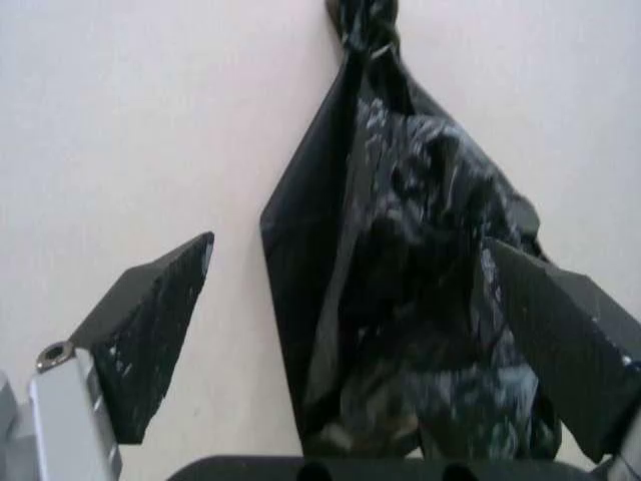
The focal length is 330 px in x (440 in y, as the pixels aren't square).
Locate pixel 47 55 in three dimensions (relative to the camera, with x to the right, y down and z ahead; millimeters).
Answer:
(-222, -115, 264)

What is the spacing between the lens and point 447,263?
0.231 metres

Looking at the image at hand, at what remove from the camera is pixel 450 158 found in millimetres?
226

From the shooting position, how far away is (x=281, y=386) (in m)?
0.405

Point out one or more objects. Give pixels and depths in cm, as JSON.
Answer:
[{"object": "bag", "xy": [412, 292], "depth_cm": 25.4}]

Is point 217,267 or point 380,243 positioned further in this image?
point 217,267

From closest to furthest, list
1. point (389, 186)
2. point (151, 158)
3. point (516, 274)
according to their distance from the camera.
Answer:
point (516, 274) < point (389, 186) < point (151, 158)

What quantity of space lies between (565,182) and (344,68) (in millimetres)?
400

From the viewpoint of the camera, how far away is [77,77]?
0.274 meters

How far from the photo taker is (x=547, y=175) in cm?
48.5

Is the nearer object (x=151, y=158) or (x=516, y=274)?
(x=516, y=274)

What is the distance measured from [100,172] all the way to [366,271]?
24.8 cm

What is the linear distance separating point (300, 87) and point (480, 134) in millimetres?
254

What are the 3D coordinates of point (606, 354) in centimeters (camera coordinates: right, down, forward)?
(6.3, 1.8, 7.0)

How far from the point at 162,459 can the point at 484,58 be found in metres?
0.536

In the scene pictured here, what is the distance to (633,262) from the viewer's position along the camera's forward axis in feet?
1.952

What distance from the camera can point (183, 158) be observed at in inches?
12.41

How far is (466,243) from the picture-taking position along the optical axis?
22.2cm
